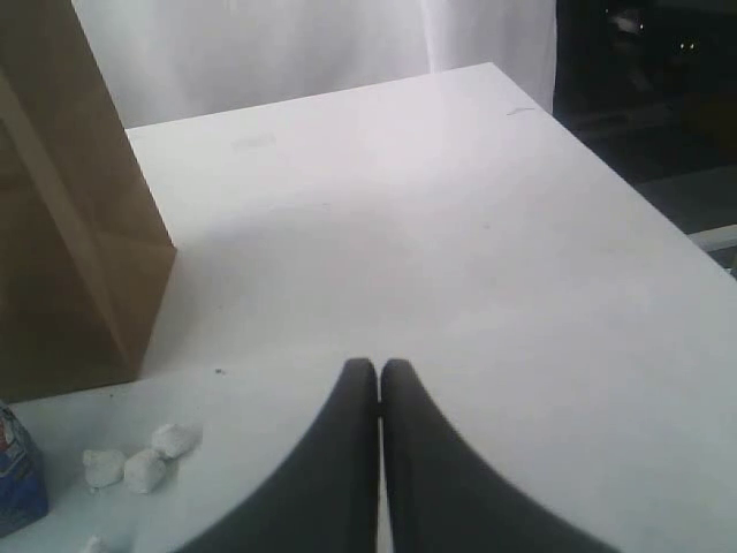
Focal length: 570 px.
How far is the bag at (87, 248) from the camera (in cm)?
35.2
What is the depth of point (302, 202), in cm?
50.5
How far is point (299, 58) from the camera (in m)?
0.75
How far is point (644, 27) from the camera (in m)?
1.79
